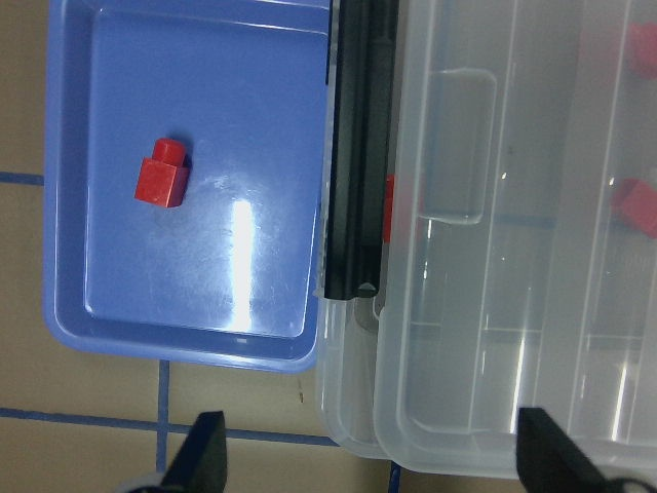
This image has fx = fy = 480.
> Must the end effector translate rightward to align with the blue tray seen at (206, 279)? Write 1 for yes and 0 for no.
0
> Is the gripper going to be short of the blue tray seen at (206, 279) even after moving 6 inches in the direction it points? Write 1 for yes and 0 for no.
1
